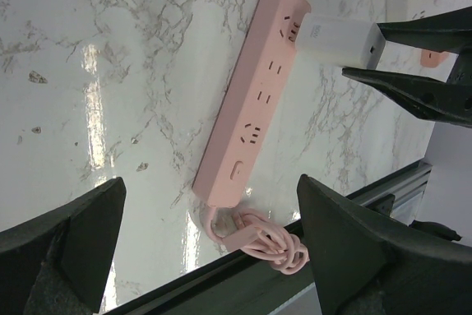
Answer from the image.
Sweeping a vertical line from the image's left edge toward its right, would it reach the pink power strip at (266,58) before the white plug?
yes

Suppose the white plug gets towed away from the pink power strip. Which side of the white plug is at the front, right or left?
right

